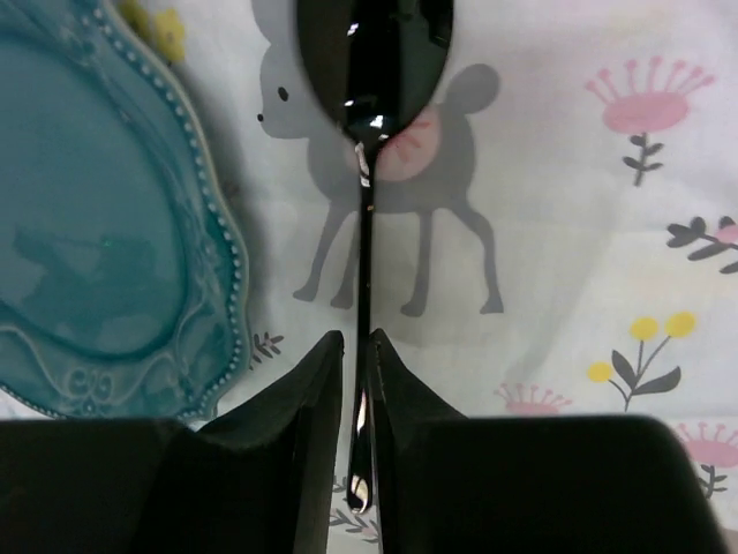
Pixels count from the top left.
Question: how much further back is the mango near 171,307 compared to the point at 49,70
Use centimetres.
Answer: no mango visible

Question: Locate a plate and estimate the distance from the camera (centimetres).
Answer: 104,231, 17.5 centimetres

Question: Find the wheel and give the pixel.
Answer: not in frame

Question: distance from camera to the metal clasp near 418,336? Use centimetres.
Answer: no metal clasp visible

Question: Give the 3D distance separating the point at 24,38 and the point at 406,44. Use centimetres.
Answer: around 12.7 centimetres

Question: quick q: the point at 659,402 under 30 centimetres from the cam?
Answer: yes

